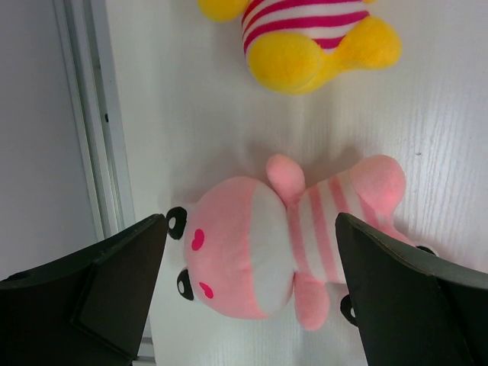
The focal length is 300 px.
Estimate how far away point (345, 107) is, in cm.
25.1
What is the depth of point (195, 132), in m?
0.27
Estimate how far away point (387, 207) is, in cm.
21.4
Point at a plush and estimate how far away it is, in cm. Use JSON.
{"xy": [260, 242], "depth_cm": 21.2}
